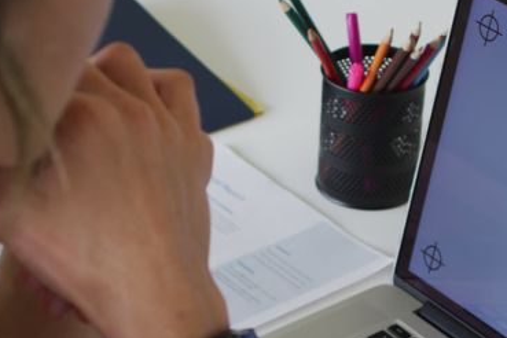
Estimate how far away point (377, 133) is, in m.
1.221
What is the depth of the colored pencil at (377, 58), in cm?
122.2
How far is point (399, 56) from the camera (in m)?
1.203
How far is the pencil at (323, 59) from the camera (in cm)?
122.6
